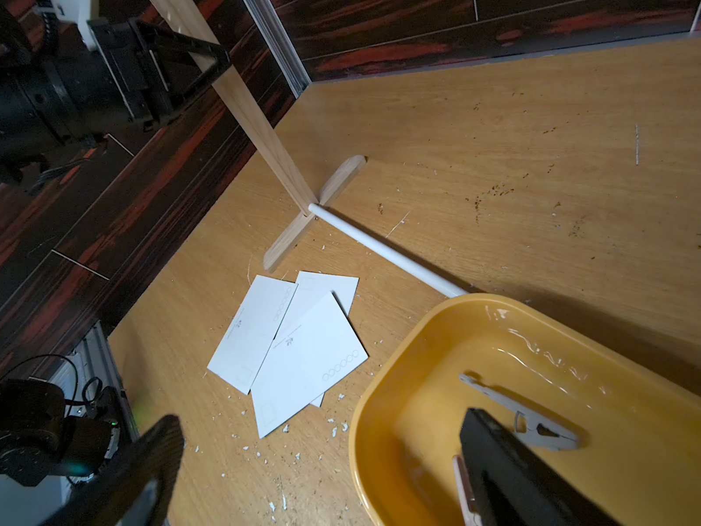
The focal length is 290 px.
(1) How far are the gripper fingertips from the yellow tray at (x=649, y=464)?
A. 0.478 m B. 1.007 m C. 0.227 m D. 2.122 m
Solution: C
